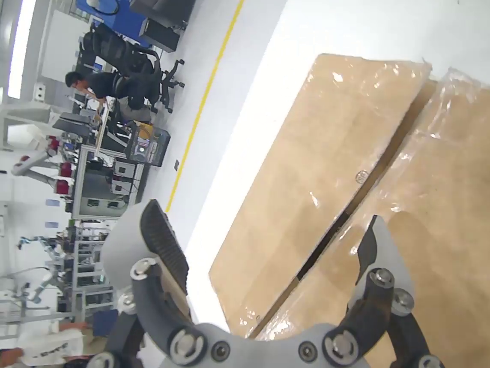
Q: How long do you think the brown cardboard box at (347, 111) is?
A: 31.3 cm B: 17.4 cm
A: A
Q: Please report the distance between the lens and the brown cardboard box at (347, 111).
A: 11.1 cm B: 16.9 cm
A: B
